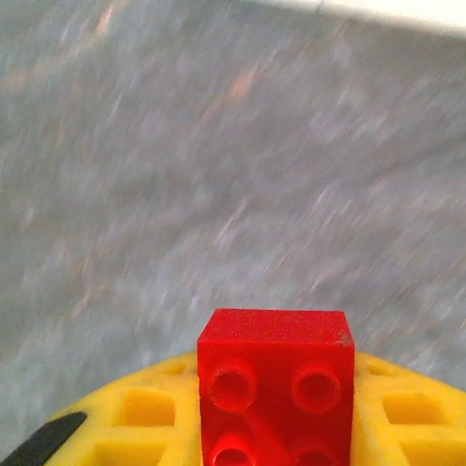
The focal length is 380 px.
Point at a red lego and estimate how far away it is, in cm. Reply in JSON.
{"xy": [276, 368], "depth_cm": 7.4}
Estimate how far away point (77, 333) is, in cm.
22.1
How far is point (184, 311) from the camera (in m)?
0.210
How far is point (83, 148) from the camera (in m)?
0.241
